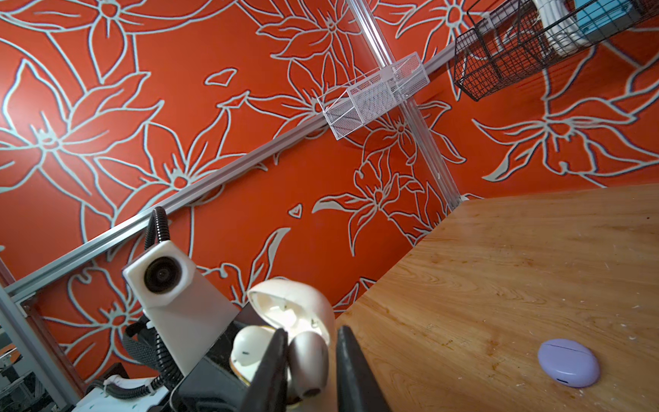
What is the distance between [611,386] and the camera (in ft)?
0.930

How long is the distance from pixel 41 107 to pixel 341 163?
67.6 cm

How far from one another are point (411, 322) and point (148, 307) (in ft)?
1.505

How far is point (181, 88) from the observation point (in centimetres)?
57.4

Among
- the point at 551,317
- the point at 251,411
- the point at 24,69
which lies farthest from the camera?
the point at 24,69

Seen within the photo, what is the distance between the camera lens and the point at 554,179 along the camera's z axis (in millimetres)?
637

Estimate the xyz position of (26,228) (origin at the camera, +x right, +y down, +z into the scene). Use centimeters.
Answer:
(-58.3, 4.1, 45.4)

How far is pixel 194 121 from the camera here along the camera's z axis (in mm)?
583

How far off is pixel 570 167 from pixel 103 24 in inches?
42.50

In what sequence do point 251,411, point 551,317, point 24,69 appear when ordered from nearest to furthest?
point 251,411 → point 551,317 → point 24,69

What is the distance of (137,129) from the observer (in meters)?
0.534

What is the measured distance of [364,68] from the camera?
0.795m

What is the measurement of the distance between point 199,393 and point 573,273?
20.42 inches

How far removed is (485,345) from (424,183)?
1.814 ft

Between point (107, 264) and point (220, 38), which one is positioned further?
point (220, 38)

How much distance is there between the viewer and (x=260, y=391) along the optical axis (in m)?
0.066

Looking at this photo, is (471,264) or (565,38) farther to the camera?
(471,264)

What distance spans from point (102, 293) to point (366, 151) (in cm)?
71.7

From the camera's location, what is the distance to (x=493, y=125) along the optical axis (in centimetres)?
68.0

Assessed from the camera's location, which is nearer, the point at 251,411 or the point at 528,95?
the point at 251,411

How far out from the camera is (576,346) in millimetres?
309

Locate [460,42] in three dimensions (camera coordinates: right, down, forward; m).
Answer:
(0.309, -0.363, 0.608)

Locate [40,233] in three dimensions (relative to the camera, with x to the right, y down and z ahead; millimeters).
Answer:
(-564, 51, 462)
